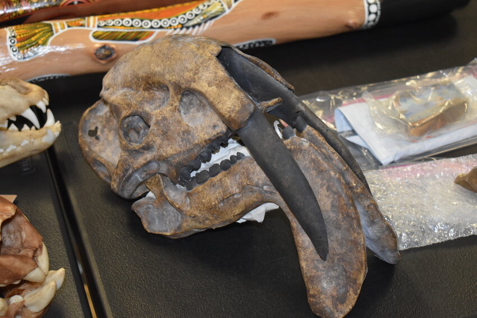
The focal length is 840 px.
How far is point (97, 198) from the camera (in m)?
1.15
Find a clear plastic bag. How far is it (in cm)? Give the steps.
Position in the image: (425, 107)
Endpoints: (371, 116), (476, 99)
Size in the image = √((476 − 371)² + (116 − 99)²) = 106 px
Physical size ≈ 15.9 cm
Distance from the camera = focal length × physical size ÷ size in the image = 840 × 15.9 ÷ 106 = 126.0 cm
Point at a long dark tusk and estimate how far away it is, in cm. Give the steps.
Position in the image: (288, 106)
Endpoints: (220, 52), (370, 191)
Size in the image = √((370 − 220)² + (191 − 52)²) = 205 px
Physical size ≈ 23.4 cm
Distance from the camera = focal length × physical size ÷ size in the image = 840 × 23.4 ÷ 205 = 95.9 cm
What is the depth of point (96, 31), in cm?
129.1
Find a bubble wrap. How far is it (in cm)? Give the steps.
Position in the image: (426, 200)
Endpoints: (373, 194), (476, 207)
Size in the image = √((476 − 373)² + (207 − 194)²) = 104 px
Physical size ≈ 14.1 cm
Distance from the camera = focal length × physical size ÷ size in the image = 840 × 14.1 ÷ 104 = 113.9 cm
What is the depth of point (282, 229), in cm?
111.1
